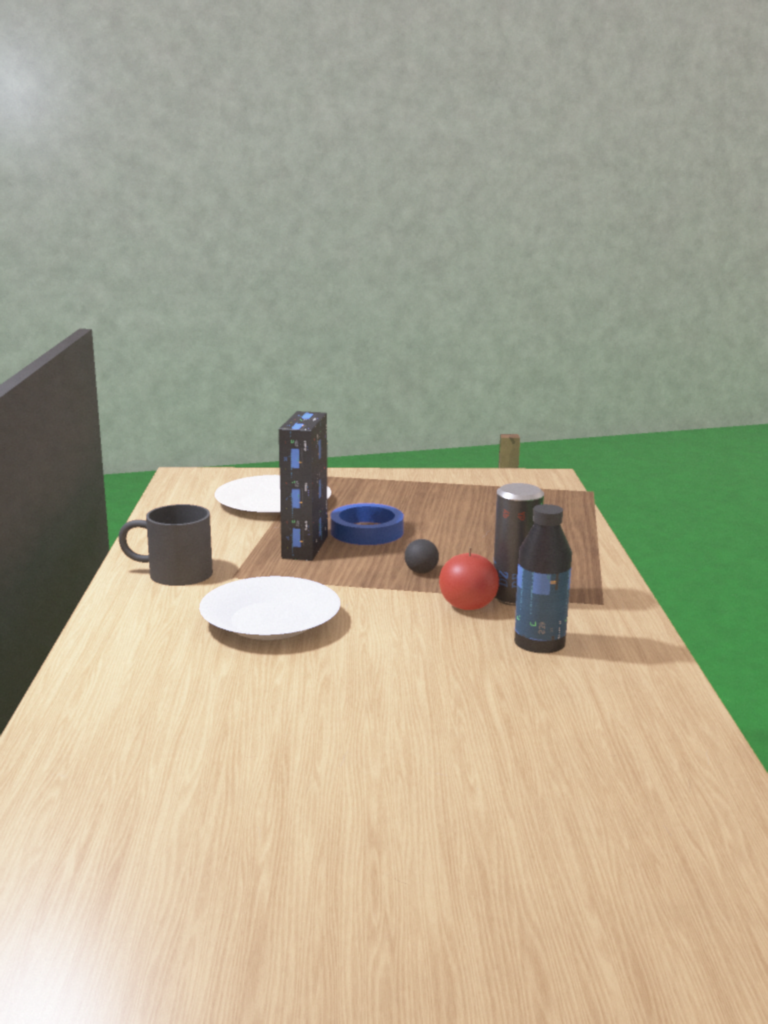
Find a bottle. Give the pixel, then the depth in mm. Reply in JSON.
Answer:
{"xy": [543, 584], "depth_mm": 1100}

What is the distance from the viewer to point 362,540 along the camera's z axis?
1.413 metres

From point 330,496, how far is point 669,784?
31.87 inches

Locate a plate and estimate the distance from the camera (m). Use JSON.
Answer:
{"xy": [270, 606], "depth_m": 1.220}

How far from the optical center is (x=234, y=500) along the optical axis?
1554 mm

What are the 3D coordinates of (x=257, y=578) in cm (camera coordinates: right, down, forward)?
(-14.7, 7.7, 125.1)

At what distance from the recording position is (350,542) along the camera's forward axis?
141.8 centimetres

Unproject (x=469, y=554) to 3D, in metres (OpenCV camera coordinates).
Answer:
(0.096, 0.048, 1.213)

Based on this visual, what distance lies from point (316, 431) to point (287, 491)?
82 mm

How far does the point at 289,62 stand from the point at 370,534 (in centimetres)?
319.3

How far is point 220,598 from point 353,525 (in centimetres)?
26.2

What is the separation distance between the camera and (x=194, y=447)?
14.581 feet

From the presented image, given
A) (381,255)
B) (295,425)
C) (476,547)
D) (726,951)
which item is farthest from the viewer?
(381,255)

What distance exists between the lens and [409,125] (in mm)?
4282

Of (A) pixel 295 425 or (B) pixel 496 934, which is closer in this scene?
(B) pixel 496 934

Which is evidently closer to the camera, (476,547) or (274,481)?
(476,547)

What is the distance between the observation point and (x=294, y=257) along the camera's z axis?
14.157ft

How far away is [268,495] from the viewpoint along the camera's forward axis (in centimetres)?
159.0

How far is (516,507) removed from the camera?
119.5 centimetres
